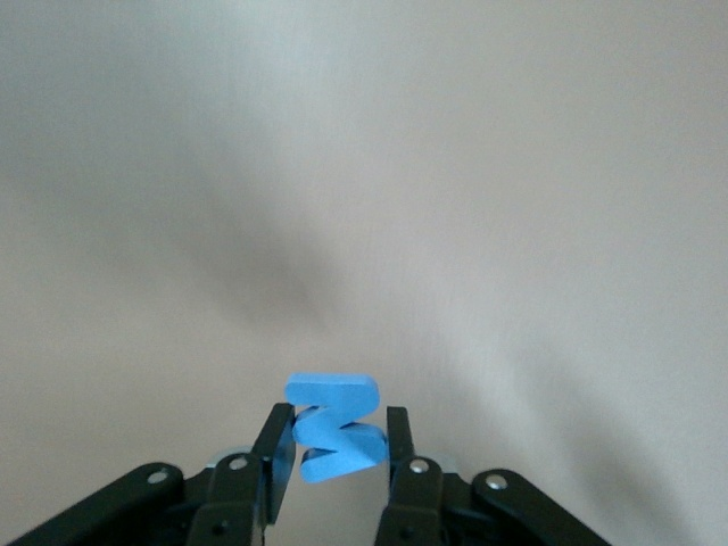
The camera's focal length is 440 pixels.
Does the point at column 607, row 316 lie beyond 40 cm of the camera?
No.
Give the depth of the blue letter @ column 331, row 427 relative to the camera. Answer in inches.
5.8 in.
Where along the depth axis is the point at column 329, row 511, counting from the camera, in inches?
10.5 in.
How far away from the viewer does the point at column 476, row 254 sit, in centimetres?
25.6 cm.
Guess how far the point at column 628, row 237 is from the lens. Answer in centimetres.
26.0 cm.
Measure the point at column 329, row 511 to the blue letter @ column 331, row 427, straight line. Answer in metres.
0.152 m.
